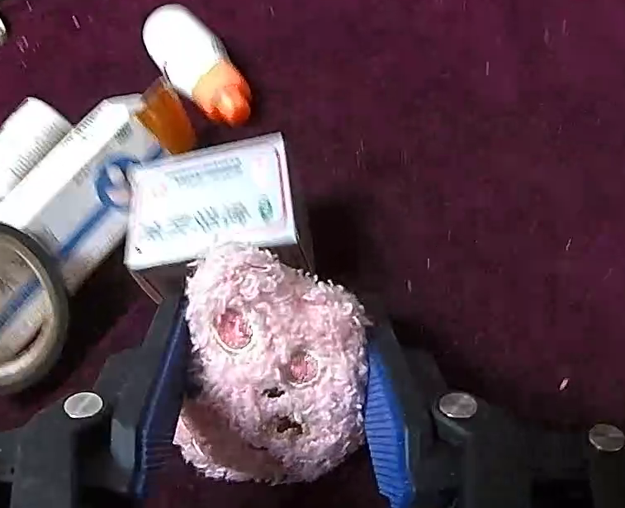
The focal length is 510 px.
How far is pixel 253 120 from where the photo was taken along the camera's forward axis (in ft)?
0.646

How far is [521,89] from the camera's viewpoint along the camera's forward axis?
7.06 inches

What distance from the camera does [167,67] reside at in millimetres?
201

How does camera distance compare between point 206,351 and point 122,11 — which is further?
point 122,11

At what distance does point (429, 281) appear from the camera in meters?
0.150

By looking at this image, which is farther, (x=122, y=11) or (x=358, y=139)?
(x=122, y=11)

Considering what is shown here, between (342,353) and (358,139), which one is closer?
(342,353)

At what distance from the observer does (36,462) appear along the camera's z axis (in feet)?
0.200

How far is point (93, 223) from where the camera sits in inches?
6.54

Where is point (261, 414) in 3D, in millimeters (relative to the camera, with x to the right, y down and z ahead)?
(-10, 34, 103)

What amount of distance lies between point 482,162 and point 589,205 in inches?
1.60

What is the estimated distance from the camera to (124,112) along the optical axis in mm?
172

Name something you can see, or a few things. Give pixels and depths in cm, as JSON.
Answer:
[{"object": "pink fluffy toy", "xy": [276, 367], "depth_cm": 10.3}]

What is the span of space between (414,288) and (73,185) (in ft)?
0.389

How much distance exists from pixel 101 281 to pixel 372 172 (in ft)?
0.341

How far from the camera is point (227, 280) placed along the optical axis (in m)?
0.108

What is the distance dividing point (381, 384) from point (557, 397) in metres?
0.065

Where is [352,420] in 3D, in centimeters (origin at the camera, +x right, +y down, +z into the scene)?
(0.9, 3.6, 10.5)
